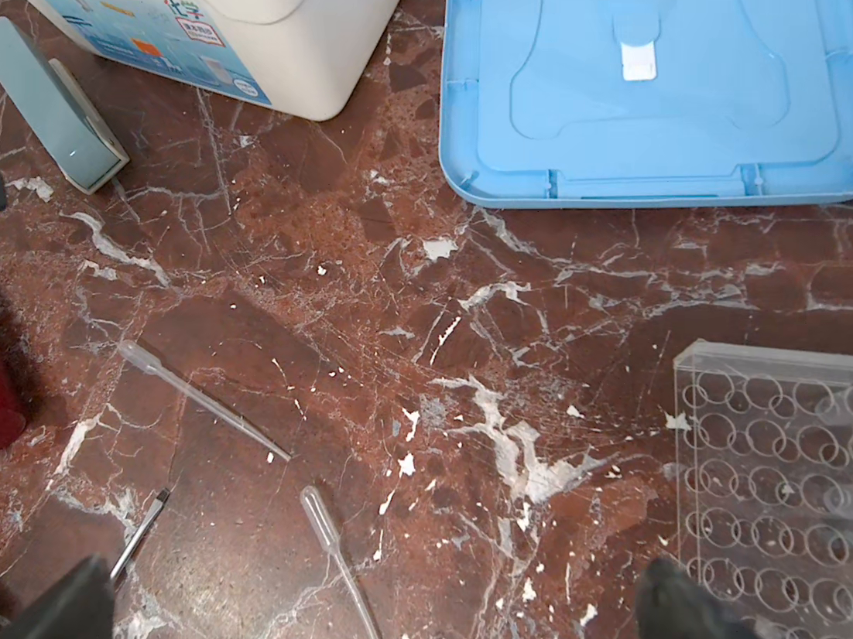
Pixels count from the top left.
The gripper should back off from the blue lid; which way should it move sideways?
left
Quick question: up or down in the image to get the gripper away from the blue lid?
down
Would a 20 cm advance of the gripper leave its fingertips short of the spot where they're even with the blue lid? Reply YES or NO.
YES
